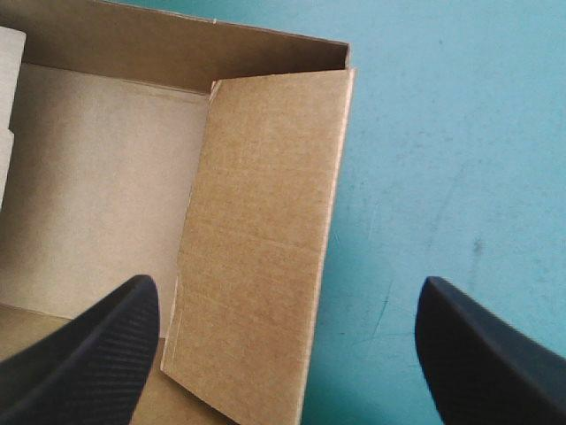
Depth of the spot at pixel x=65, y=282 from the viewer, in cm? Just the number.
31.1
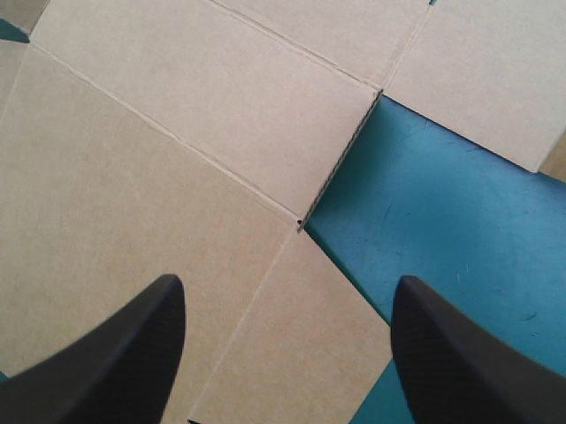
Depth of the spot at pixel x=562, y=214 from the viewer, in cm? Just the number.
25.5
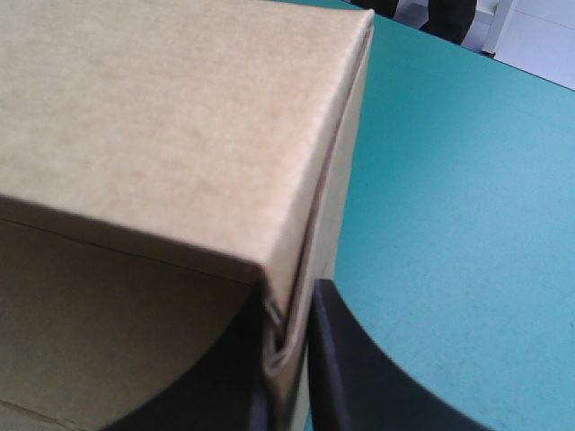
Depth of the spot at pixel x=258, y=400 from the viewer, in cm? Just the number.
6.7
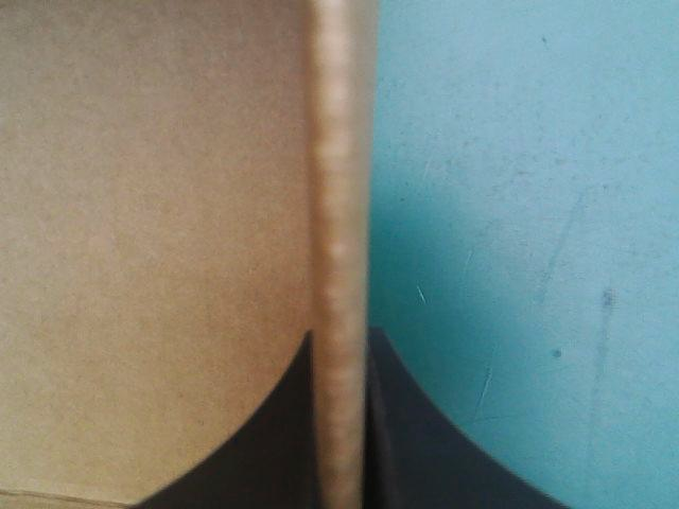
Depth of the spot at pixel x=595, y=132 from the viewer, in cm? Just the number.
28.5
